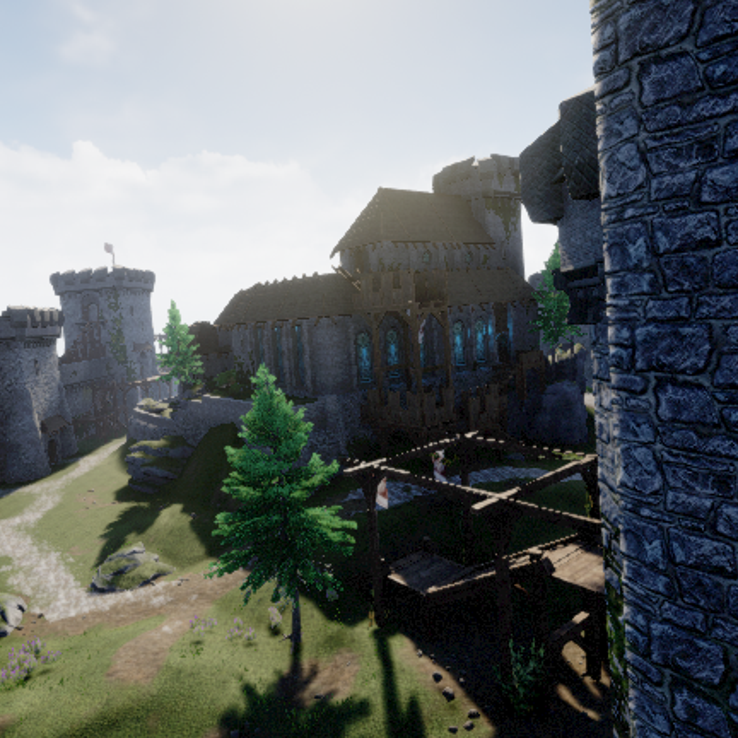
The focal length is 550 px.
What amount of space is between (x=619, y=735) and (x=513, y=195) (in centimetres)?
5252

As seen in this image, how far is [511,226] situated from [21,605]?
175 ft

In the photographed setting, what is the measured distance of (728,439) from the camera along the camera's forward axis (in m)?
6.27

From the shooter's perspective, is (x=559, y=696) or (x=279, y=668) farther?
(x=279, y=668)

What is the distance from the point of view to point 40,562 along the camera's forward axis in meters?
33.1

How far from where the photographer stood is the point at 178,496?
139 ft

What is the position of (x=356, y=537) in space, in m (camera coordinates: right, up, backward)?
(-0.80, -8.77, -29.25)

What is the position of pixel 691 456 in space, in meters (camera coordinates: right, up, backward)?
(3.61, -0.97, -6.57)

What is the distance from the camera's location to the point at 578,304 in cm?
1380

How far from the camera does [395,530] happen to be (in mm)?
30055

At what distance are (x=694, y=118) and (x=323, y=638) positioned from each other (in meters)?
21.7

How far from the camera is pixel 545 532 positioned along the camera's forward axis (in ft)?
108

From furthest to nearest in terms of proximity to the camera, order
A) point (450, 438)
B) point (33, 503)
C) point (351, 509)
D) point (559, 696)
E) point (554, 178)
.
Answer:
point (33, 503), point (351, 509), point (450, 438), point (559, 696), point (554, 178)

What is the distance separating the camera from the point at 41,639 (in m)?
24.6

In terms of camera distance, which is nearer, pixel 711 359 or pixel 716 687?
pixel 711 359

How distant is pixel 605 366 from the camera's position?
505 inches

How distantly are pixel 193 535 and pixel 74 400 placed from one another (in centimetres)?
4456

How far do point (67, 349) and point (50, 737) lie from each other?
214ft

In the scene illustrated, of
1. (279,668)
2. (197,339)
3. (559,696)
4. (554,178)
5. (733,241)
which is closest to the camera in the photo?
(733,241)

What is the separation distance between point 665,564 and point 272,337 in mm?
39797

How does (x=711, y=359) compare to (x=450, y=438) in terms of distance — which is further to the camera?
(x=450, y=438)

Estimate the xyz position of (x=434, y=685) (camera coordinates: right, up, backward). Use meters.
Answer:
(2.11, -10.55, -19.09)

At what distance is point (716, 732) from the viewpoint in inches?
268
